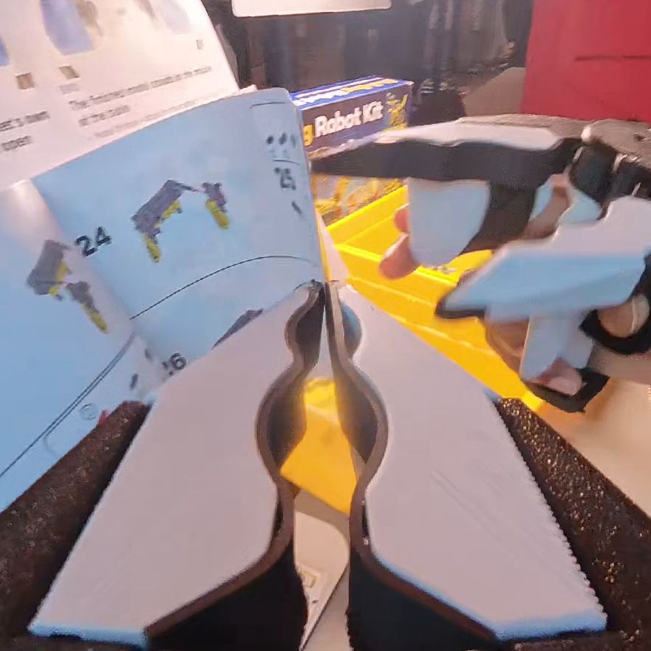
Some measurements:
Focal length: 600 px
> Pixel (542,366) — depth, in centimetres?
It's 20.5 centimetres away.
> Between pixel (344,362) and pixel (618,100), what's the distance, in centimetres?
approx 102.4 centimetres
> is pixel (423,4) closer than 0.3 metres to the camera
no
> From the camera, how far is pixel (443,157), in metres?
That's 0.228 metres.
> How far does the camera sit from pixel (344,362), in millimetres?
115 millimetres, roughly.
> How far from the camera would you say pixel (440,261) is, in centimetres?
Around 26.7 centimetres.
